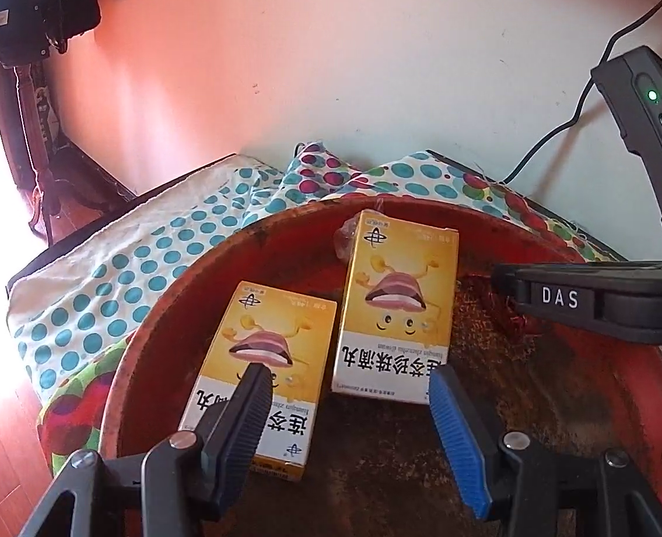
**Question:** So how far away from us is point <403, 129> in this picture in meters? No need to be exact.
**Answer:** 0.45 m

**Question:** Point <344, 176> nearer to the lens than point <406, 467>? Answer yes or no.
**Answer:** no

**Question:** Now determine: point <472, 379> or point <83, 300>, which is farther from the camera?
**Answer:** point <83, 300>

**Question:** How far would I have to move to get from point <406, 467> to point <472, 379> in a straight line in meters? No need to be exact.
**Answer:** 0.07 m

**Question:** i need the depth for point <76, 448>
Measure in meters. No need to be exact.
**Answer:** 0.13 m

